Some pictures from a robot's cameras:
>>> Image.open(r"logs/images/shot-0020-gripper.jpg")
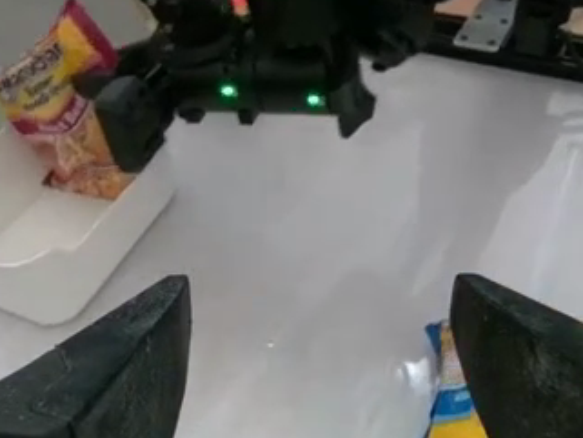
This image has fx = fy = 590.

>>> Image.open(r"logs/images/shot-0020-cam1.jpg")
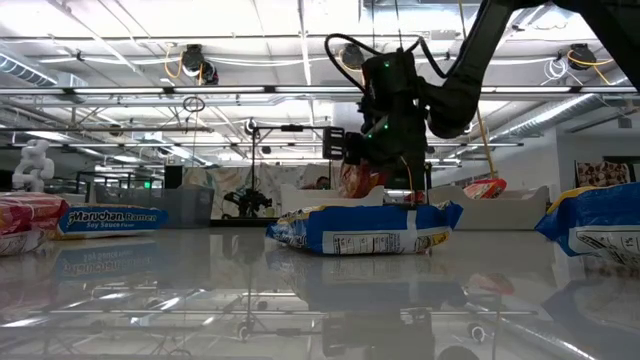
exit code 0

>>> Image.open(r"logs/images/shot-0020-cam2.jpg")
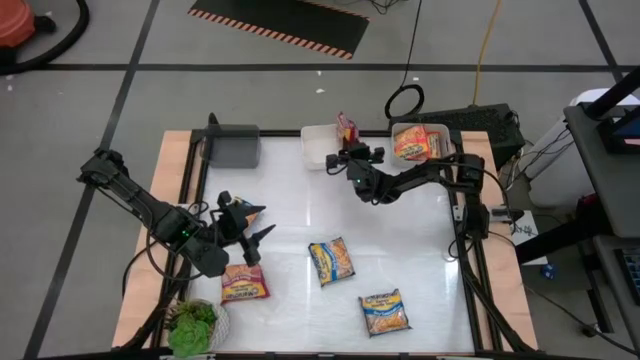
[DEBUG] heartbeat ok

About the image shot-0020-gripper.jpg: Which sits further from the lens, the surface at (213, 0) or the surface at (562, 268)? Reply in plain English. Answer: For the surface at (562, 268) versus the surface at (213, 0), the deeper object is the surface at (562, 268).
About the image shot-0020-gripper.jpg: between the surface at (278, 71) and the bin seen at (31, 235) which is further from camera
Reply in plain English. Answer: Of the surface at (278, 71) and the bin seen at (31, 235), the more distant from the viewpoint is the bin seen at (31, 235).
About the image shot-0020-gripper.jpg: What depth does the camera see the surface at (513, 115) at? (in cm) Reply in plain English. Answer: The depth of the surface at (513, 115) is 59.0 cm.
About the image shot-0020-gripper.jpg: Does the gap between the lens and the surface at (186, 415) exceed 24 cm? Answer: yes
